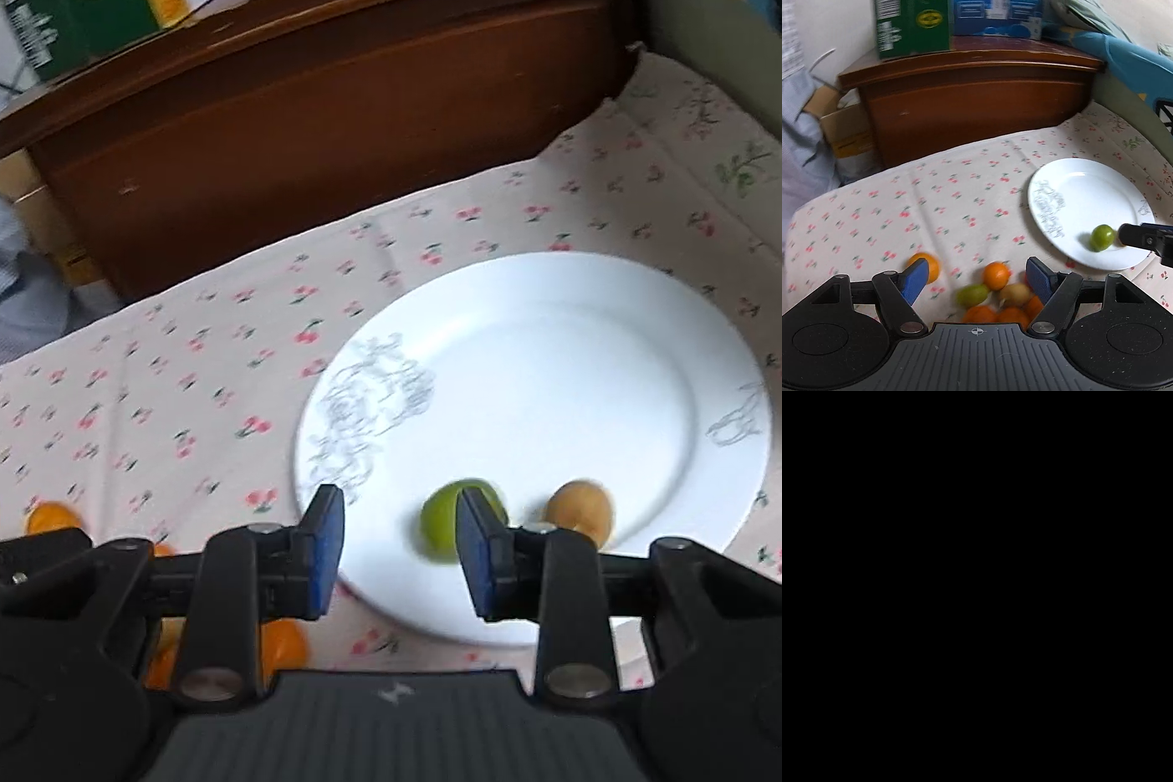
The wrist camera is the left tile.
distance from the brown fruit at (x=583, y=506) to the white plate at (x=571, y=378): 0.085m
camera-to-brown fruit at (x=583, y=506) distance: 0.209m
camera-nearest of pixel (x=644, y=367) and pixel (x=247, y=376): Pixel (x=644, y=367)
depth reading for the white plate at (x=571, y=378): 0.279m
pixel (x=745, y=523)-to-pixel (x=227, y=149) depth gap: 0.202m
